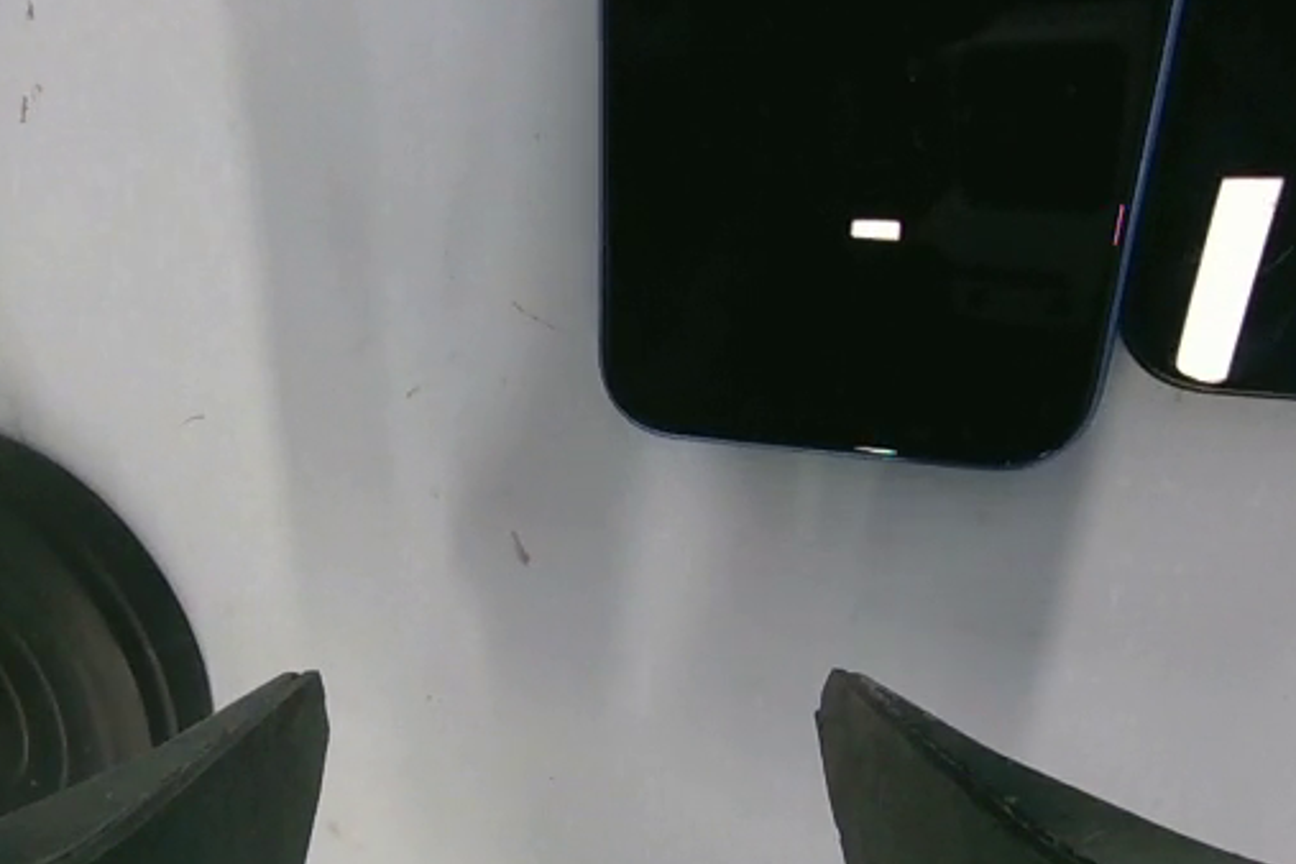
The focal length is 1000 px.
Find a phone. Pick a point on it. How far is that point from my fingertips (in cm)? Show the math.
Where the fingertips would meet: at (570, 693), depth ≈ 14.9 cm
Phone: at (870, 164), depth ≈ 13.2 cm
Forward = object depth − fingertip depth = 13.2 − 14.9 = -1.7 cm
Right of the fingertips ≈ 4.0 cm
Down from the fingertips ≈ -7.2 cm
Distance = √(forward² + right² + down²) = √((-1.7)² + 4.0² + (-7.2)²) = 8.4 cm
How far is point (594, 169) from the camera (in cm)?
14.9
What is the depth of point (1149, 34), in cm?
11.6
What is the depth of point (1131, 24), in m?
0.117
